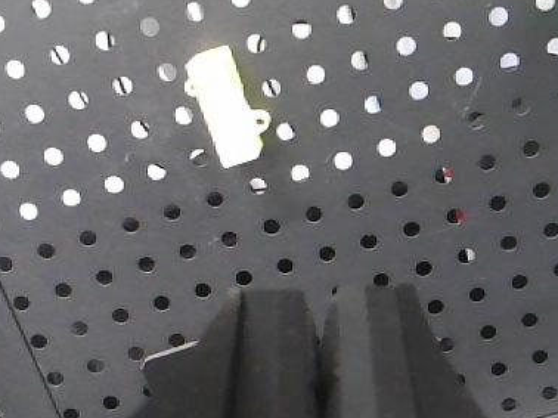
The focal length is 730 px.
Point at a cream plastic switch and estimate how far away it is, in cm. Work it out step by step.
Position in the image: (236, 124)
Opposite edges: (202, 51), (255, 159)
Size in pixels = sqrt((255 - 202)**2 + (159 - 51)**2) = 120 px
Actual size ~ 3.8 cm
Distance = focal length * actual size / size in pixels = 730 * 3.8 / 120 = 23.1 cm
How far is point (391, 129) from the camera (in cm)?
24.8
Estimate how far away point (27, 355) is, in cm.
26.7
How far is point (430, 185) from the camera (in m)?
0.254
